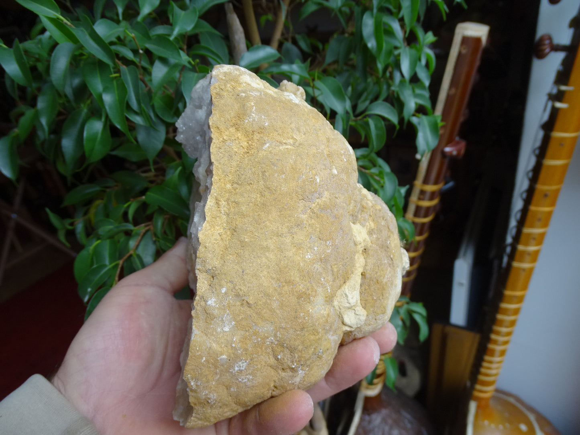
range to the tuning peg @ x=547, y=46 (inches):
23.6
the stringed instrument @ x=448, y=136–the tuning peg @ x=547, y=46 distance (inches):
6.6
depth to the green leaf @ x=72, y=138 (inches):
19.6
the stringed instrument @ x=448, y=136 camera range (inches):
27.3
